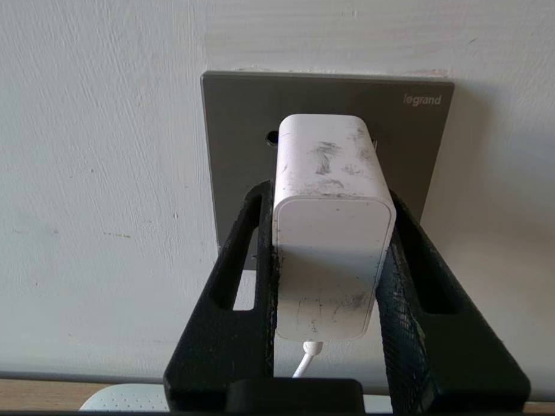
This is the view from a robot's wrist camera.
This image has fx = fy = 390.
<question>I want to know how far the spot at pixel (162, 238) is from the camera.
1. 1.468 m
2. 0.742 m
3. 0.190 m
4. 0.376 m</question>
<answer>3</answer>
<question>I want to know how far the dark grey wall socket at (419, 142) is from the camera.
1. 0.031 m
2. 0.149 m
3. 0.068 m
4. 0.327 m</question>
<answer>2</answer>
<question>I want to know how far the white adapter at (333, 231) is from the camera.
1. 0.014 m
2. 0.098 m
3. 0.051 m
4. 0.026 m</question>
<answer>2</answer>
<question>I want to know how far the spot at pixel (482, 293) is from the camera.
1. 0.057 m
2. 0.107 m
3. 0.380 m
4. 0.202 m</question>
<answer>4</answer>
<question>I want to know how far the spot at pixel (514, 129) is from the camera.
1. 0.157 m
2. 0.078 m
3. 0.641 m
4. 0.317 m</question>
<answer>1</answer>
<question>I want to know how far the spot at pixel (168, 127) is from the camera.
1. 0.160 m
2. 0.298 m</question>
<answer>1</answer>
